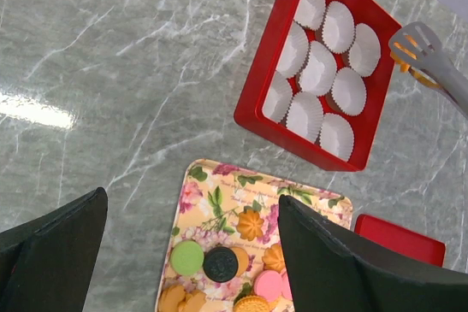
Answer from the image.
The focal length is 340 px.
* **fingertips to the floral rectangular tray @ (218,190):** 0.301 m.
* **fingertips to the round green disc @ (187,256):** 0.291 m.
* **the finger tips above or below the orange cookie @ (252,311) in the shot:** Above.
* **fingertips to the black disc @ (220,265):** 0.303 m.
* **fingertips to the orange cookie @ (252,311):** 0.355 m.
